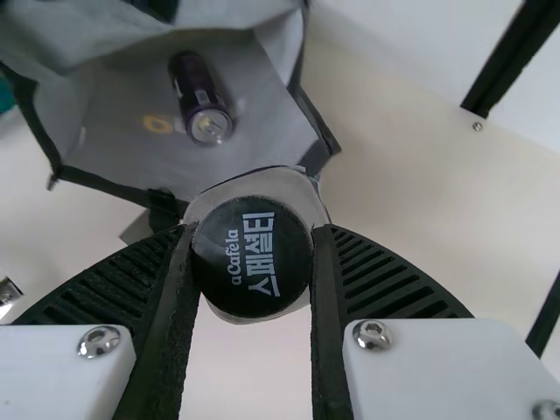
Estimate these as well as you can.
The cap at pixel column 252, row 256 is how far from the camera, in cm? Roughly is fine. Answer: I'd say 10cm.
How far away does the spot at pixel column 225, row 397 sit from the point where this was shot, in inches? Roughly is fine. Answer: Somewhere near 14in.
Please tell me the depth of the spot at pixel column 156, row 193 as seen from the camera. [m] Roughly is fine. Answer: Around 0.30m.
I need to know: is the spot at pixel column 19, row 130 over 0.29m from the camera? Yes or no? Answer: yes
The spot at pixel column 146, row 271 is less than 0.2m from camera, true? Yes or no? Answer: yes
